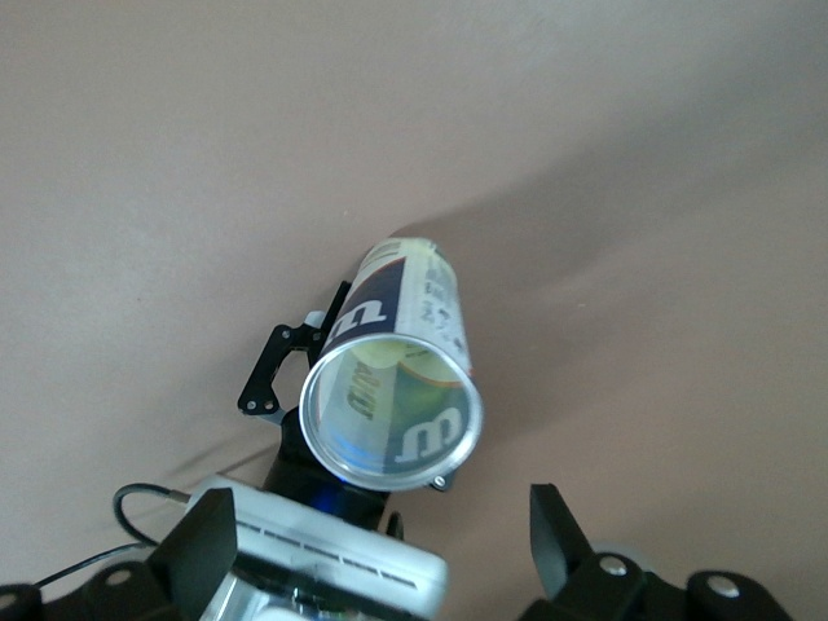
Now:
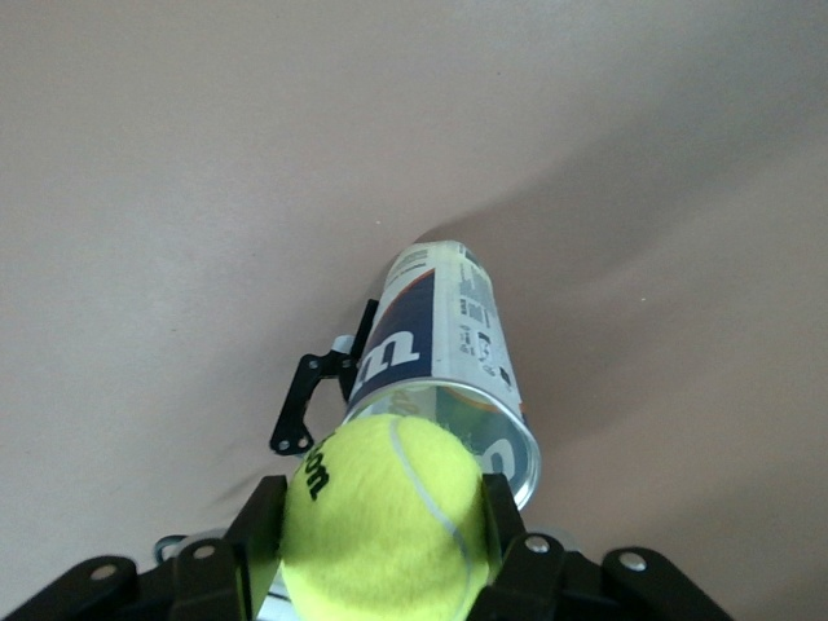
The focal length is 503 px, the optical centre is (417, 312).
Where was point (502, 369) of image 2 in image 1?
[457, 339]
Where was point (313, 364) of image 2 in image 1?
[286, 334]
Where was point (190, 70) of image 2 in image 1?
[183, 50]
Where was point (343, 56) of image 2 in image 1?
[330, 55]
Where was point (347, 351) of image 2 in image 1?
[318, 325]
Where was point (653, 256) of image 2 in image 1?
[597, 267]
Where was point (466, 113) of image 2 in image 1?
[439, 119]
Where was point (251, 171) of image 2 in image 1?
[232, 152]
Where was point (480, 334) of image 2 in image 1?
[441, 310]
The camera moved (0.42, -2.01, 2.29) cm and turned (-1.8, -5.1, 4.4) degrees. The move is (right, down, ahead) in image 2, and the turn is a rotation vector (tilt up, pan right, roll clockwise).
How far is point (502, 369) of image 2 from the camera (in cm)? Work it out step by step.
In image 1: (457, 339)
Lens distortion: small
Corrected for the turn = (457, 339) rotated by (1.8, 5.1, -4.4) degrees = (504, 318)
Shift in y = 318 - 369 = -51 px
Pixels from centre = 318 - 312 = 6 px
Depth = (focal length × move down - pixels from centre × move ahead) / shift = (503 × (-2.01) - 6 × 2.29) / (-51) = (-1011.03 - 13.74) / (-51) = -1024.77 / (-51) = 20.1 cm
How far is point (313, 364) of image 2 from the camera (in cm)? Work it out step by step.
In image 1: (286, 334)
Lens distortion: small
Corrected for the turn = (286, 334) rotated by (1.8, 5.1, -4.4) degrees = (334, 326)
Shift in y = 326 - 364 = -38 px
Pixels from centre = 326 - 312 = 14 px
Depth = (focal length × move down - pixels from centre × move ahead) / shift = (503 × (-2.01) - 14 × 2.29) / (-38) = (-1011.03 - 32.06) / (-38) = -1043.09 / (-38) = 27.4 cm
